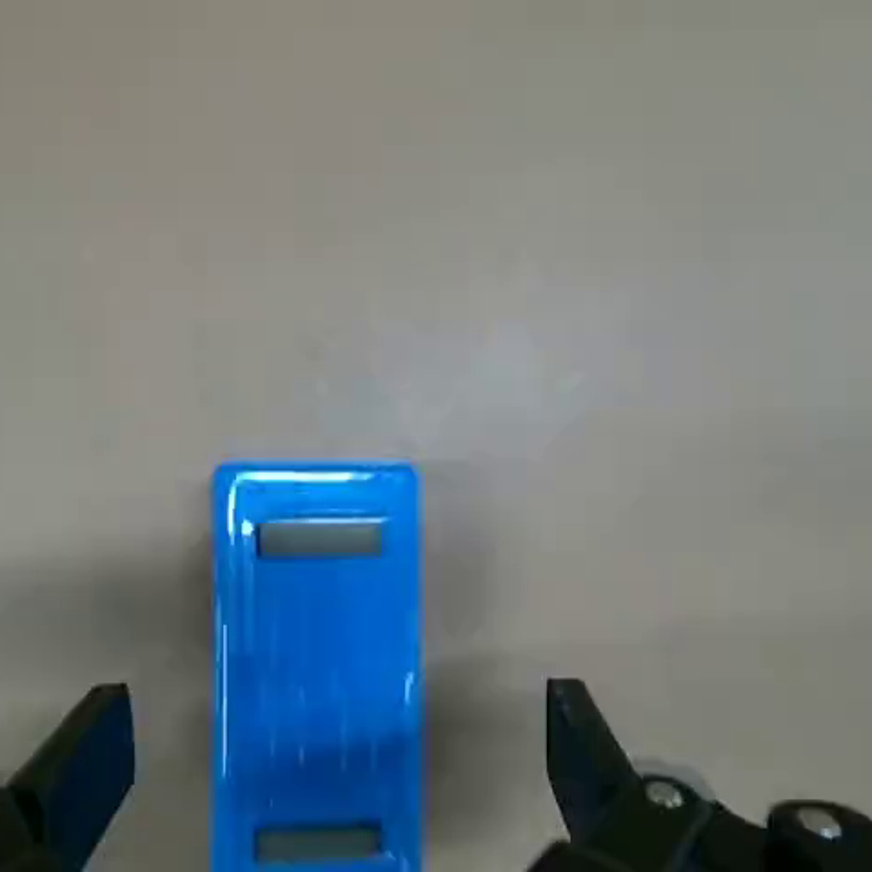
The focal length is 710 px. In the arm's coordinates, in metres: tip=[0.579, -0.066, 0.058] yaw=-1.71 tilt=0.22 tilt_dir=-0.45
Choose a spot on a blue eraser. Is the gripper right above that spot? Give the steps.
Blue eraser: at (318, 674)
Spot straight below the gripper: (344, 671)
Gap right in the image: about -0.006 m
Gap up in the image: about -0.001 m
Image right, in the arm's axes = (cos(yaw), sin(yaw)) = (cos(-1.71), sin(-1.71)) = (-0.139, -0.990)
Image up, in the arm's axes = (-sin(yaw), cos(yaw)) = (0.990, -0.139)
Move = gap right * image right + gap up * image up = -0.006 * (-0.139, -0.990) + (-0.001) * (0.990, -0.139) = (0.000, 0.006) m
New position = tip + move = (0.579, -0.066) + (0.000, 0.006) = (0.579, -0.060) m
Length of the move = sqrt(0.000^2 + 0.006^2) = 0.006 m
Lined up (within 0.02 m)? 0.006 < 0.02, so yes
